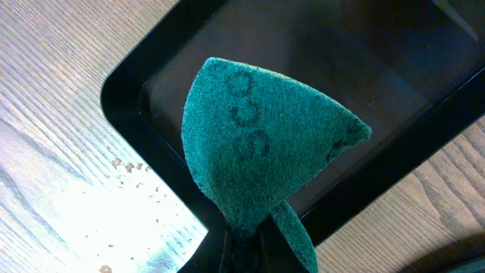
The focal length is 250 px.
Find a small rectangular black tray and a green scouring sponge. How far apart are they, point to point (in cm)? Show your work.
Small rectangular black tray: pixel (424, 90), depth: about 18.9 cm
Green scouring sponge: pixel (258, 144), depth: about 7.7 cm
Difference across the image: about 14.1 cm
Depth difference = 18.9 - 7.7 = 11.2 cm
Straight-line distance = sqrt(difference across the image^2 + depth difference^2) = sqrt(14.1^2 + 11.2^2) = 18.0 cm
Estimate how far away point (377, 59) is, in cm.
19.0
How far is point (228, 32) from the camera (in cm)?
19.8
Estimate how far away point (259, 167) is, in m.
0.078
